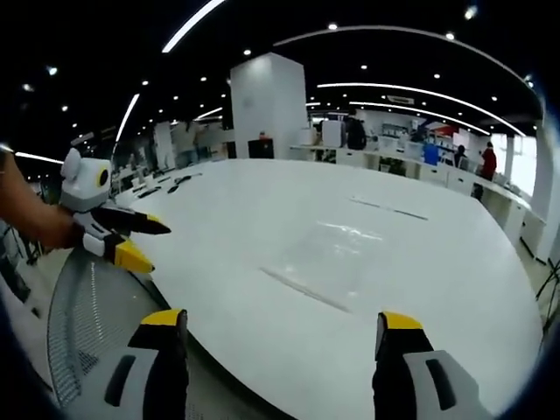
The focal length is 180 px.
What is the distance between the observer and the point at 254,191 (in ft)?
2.349

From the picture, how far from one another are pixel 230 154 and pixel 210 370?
3.793m

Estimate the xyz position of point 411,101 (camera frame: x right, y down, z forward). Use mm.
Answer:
(4229, -3962, 3857)

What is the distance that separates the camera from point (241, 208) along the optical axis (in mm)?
562

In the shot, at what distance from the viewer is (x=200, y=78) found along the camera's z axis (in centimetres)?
325.9

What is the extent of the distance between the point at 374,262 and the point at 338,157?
7.622 feet

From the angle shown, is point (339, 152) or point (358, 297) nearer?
point (358, 297)

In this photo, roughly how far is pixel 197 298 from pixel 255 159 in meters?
1.427

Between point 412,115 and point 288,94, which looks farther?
point 412,115

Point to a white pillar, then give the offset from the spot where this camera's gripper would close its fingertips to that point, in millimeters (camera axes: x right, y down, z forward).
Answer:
(271, 105), offset (-157, -1903, 2322)

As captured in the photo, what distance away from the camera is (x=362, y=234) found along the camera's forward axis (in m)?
0.396

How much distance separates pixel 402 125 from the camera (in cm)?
459.4

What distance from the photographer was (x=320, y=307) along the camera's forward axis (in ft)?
0.776

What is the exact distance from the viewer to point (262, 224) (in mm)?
465

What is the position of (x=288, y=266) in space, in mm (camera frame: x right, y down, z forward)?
(13, 75, 321)

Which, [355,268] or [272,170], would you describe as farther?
[272,170]

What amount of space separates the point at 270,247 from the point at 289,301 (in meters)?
0.144

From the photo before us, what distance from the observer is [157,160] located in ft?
14.655
